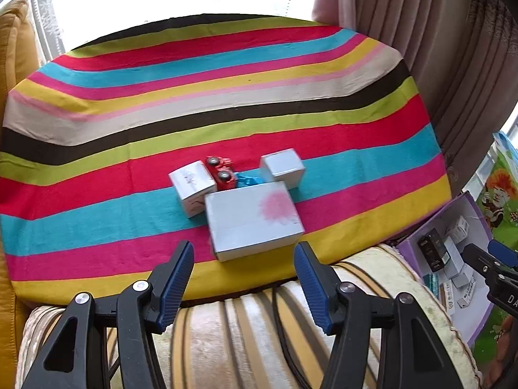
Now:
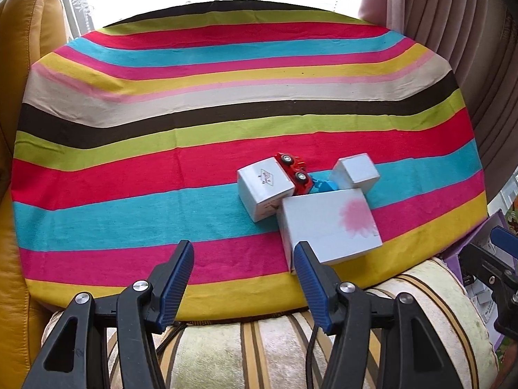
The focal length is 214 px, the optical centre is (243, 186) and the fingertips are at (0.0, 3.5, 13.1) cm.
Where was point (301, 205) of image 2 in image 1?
[222, 200]
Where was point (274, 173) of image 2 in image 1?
[198, 173]
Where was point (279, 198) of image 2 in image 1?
[202, 195]
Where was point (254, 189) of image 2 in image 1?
[180, 189]
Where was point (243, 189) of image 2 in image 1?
[175, 190]
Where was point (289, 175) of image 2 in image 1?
[213, 174]
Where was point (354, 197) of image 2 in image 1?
[275, 189]
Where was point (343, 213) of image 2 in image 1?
[262, 204]
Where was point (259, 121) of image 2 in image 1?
[201, 130]
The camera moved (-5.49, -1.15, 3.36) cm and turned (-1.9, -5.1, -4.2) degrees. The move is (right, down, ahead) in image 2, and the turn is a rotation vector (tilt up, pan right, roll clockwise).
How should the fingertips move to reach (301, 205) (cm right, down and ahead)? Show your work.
Match in image 1: (222, 200)
Lens distortion: small
Corrected for the turn = (222, 200) rotated by (1.9, 5.1, 4.2) degrees = (240, 192)
Parallax in x = 240 − 301 = -61 px
Pixels from centre = 240 − 243 = -3 px
Depth = (focal length × move right − pixels from centre × move ahead) ÷ parallax = (214 × (-5.49) − (-3) × 3.36) ÷ (-61) = (-1174.86 − (-10.08)) ÷ (-61) = -1164.78 ÷ (-61) = 19.1 cm
Right of the camera ≈ 5.3 cm
Down from the camera ≈ 1.8 cm
Offset = (right, down, depth) − fingertips = (5.3, 1.8, 19.1) − (0.0, 3.5, 13.1) = (5.3, -1.7, 6.0) cm
Between the fingers? no
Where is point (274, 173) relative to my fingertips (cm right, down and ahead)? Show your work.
Match in image 1: (198, 173)
Lens distortion: small
Corrected for the turn = (198, 173) rotated by (1.9, 5.1, 4.2) degrees = (219, 164)
Parallax in x = 219 − 274 = -55 px
Pixels from centre = 219 − 243 = -24 px
Depth = (focal length × move right − pixels from centre × move ahead) ÷ parallax = (214 × (-5.49) − (-24) × 3.36) ÷ (-55) = (-1174.86 − (-80.64)) ÷ (-55) = -1094.22 ÷ (-55) = 19.9 cm
Right of the camera = (x − centre x) × depth ÷ focal length = (274 − 243) × 19.9 ÷ 214 = 2.9 cm
Down from the camera = (y − centre y) × depth ÷ focal length = (173 − 186) × 19.9 ÷ 214 = -1.2 cm
Offset = (right, down, depth) − fingertips = (2.9, -1.2, 19.9) − (0.0, 3.5, 13.1) = (2.9, -4.7, 6.8) cm
Between the fingers? no
